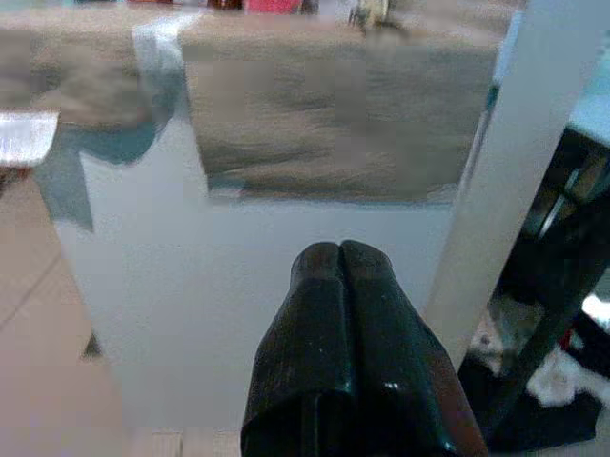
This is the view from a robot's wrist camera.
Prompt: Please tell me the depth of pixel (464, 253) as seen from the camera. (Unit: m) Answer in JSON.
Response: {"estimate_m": 0.573}

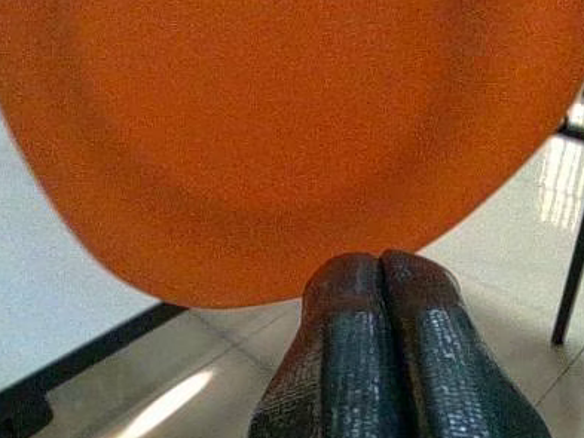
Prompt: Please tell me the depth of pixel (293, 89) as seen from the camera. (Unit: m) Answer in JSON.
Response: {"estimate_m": 0.181}

